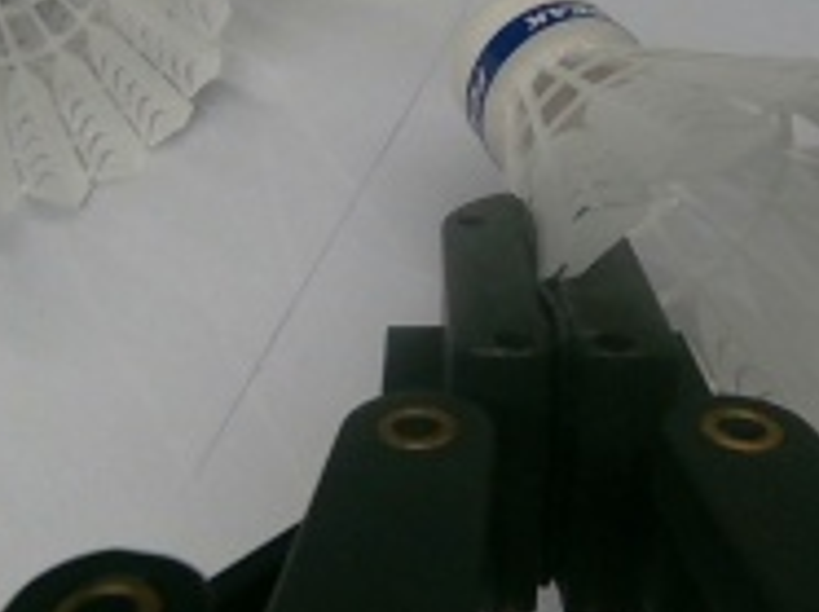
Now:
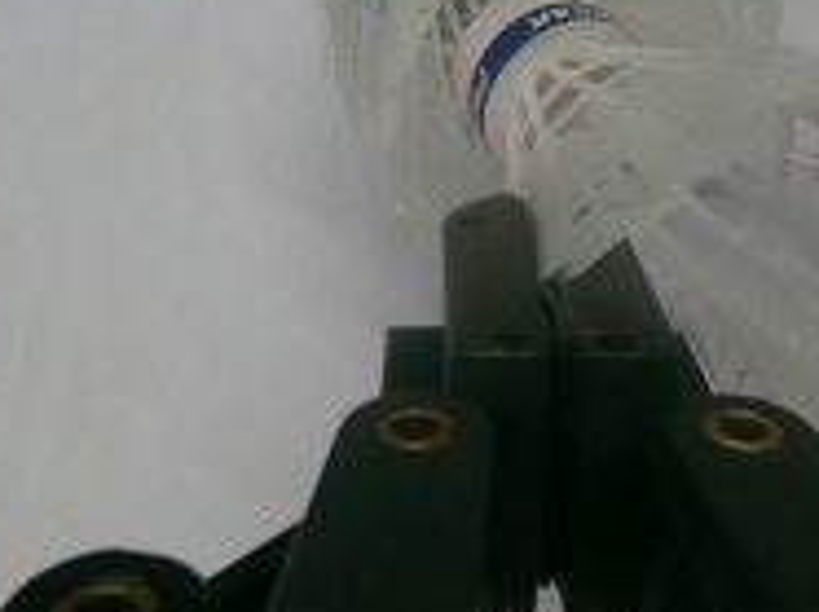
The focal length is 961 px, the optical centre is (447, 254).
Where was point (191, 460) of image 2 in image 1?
out of view
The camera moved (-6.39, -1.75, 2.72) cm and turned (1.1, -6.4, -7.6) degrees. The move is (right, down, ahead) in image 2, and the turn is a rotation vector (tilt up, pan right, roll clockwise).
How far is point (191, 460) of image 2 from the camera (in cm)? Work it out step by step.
In image 1: out of view, so can't triangulate
Depth ≈ 15.9 cm
